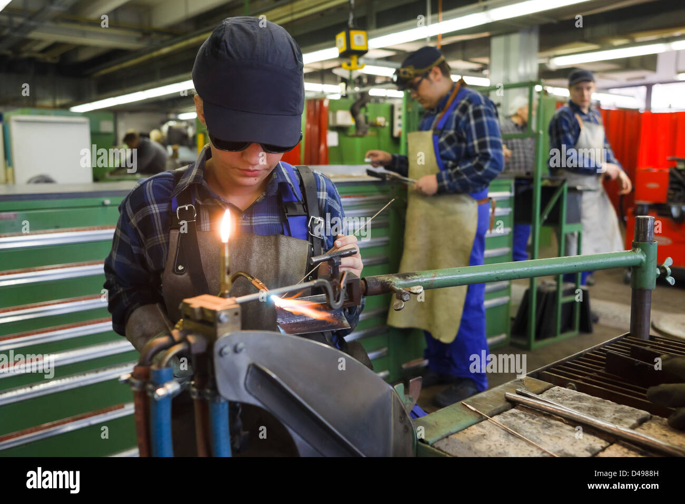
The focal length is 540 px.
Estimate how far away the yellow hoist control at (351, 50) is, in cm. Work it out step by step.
Edges: (351, 28), (351, 70)
True size ≈ 33.4 cm
Apparent size = 70 − 28 = 42 px
Depth = focal length × true size / apparent size = 540 × 33.4 / 42 = 429.4 cm
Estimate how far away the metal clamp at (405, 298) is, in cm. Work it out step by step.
Edges: (392, 298), (424, 298)
True size ≈ 5.7 cm
Apparent size = 424 − 392 = 32 px
Depth = focal length × true size / apparent size = 540 × 5.7 / 32 = 96.2 cm
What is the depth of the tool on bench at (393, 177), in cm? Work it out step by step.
Edges: (366, 172), (415, 180)
True size ≈ 26.6 cm
Apparent size = √((415 − 366)² + (180 − 172)²) = 50 px
Depth = focal length × true size / apparent size = 540 × 26.6 / 50 = 287.3 cm
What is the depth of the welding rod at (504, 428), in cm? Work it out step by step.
Edges: (460, 402), (555, 457)
True size ≈ 18.8 cm
Apparent size = √((555 − 460)² + (457 − 402)²) = 110 px
Depth = focal length × true size / apparent size = 540 × 18.8 / 110 = 92.3 cm
